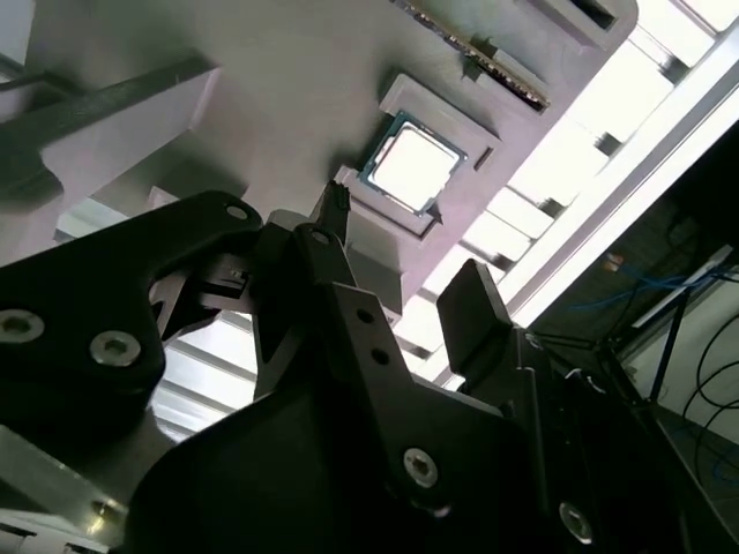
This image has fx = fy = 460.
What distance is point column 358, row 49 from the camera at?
7.8 in

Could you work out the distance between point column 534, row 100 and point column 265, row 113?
4.7 in

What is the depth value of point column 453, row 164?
8.3 in

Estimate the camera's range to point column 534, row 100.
7.3 in

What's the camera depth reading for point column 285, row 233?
4.7 in

